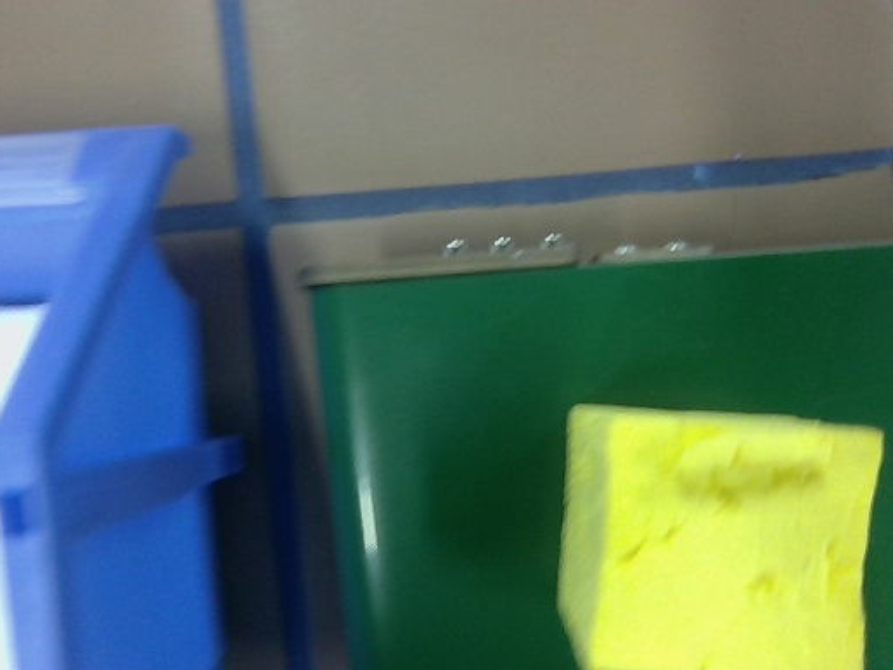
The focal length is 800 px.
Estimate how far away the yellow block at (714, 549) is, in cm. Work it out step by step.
Real span: about 7.9 cm
Edge pixels: (563, 541), (863, 558)
Apparent span = sqrt((863 - 563)^2 + (558 - 541)^2) = 300 px
Distance from the camera = focal length * real span / apparent span = 800 * 7.9 / 300 = 21.1 cm
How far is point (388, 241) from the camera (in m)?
0.299
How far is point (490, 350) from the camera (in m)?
0.233
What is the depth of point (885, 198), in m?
0.292
